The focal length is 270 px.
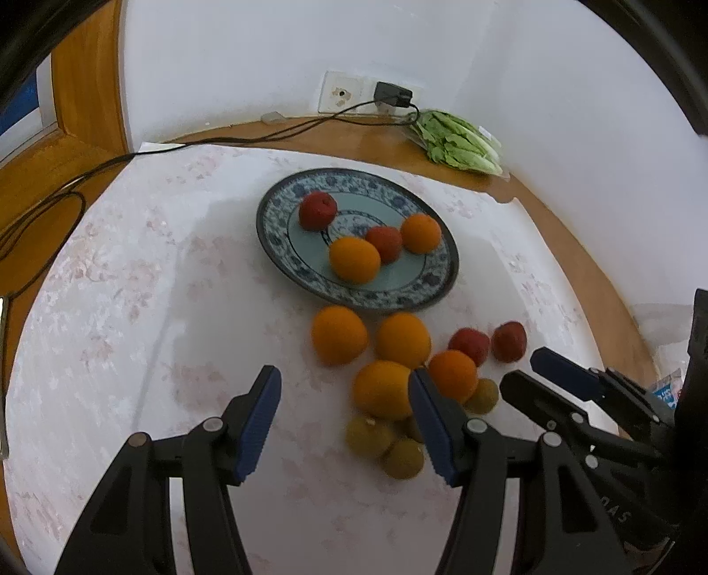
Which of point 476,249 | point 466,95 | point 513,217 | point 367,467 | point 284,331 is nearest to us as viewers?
point 367,467

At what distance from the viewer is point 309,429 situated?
0.14 metres

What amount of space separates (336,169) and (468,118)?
56.8 cm

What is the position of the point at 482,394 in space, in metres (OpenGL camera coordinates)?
(0.090, -0.060, -0.152)

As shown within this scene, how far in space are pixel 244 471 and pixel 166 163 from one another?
33.7 centimetres

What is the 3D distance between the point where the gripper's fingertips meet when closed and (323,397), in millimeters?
32

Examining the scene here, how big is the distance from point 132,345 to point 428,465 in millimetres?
202

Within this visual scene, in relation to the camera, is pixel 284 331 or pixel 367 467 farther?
pixel 284 331

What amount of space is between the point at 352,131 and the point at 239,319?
388 mm

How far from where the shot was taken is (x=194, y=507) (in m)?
0.04

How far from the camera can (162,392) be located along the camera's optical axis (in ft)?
0.41

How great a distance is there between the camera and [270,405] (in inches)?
3.89

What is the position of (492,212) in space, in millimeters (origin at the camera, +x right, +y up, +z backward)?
(216, 129, -336)

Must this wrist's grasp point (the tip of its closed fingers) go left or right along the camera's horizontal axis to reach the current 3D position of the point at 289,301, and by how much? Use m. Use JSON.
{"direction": "left", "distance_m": 0.036}

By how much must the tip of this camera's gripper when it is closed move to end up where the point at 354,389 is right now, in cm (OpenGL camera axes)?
(0.6, -1.4, -1.4)

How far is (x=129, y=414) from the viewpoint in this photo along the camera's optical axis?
4.41 inches

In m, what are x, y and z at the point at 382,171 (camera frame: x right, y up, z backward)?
(0.051, 0.170, -0.324)

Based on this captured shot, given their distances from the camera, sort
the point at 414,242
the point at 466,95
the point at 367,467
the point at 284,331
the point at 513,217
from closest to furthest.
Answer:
the point at 367,467 < the point at 284,331 < the point at 414,242 < the point at 513,217 < the point at 466,95

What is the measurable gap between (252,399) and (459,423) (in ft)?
0.23

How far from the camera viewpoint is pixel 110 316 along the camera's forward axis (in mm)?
139

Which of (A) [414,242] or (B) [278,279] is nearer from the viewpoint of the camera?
(B) [278,279]

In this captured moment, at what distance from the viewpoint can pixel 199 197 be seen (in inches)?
8.76

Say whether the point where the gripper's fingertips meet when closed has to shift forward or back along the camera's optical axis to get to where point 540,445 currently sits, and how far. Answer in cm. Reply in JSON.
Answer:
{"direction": "back", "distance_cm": 7.2}

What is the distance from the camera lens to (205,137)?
305 millimetres

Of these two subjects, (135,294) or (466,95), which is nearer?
(135,294)

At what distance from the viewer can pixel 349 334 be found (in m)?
0.15

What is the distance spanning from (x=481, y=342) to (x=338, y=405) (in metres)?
0.10
